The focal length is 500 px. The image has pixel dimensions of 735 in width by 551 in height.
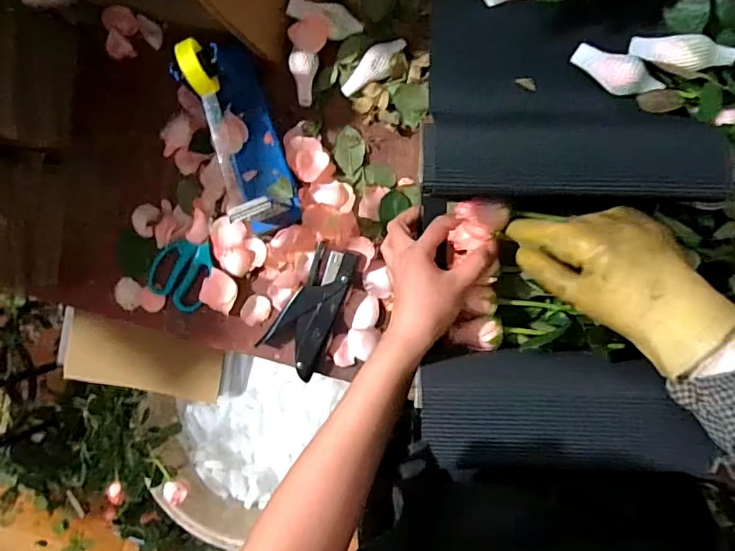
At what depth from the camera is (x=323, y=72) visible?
0.55 meters

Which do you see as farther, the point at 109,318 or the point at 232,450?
the point at 232,450

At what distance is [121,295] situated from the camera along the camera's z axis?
59.2 centimetres

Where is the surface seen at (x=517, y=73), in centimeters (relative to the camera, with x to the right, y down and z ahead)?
(14.7, -19.8, 48.3)

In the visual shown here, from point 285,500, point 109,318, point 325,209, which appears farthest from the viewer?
point 109,318

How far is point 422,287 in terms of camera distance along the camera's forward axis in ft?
1.45

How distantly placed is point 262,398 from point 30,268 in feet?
2.29

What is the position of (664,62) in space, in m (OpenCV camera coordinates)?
(0.270, -0.195, 0.452)

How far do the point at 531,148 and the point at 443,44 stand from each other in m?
0.14

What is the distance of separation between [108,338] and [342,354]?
1.089ft

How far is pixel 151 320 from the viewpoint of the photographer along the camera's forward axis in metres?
0.61

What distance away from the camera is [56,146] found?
1.853ft

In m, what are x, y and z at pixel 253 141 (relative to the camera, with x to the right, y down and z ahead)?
(-0.124, -0.147, 0.536)

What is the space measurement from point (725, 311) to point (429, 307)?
0.21 m

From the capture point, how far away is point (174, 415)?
3.940 feet

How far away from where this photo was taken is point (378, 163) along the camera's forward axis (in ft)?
1.82

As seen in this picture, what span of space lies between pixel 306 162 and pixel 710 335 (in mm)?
403

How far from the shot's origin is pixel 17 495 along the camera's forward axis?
61.91 inches

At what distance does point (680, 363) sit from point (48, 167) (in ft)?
2.13

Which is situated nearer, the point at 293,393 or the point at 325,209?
the point at 325,209

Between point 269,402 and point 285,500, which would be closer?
point 285,500

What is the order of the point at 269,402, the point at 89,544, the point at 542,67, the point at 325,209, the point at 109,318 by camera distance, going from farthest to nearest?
1. the point at 89,544
2. the point at 269,402
3. the point at 109,318
4. the point at 325,209
5. the point at 542,67

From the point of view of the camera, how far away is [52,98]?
54.9 cm
